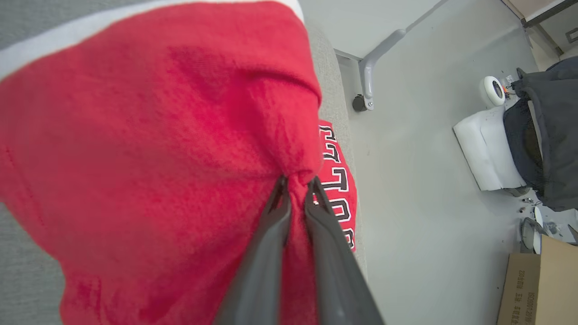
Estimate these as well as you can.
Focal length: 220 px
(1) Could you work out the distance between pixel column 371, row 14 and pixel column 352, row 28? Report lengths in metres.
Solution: roughly 0.068 meters
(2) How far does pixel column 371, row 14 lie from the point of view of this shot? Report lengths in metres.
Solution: roughly 0.656 meters
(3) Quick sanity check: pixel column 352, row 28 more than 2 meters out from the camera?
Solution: no
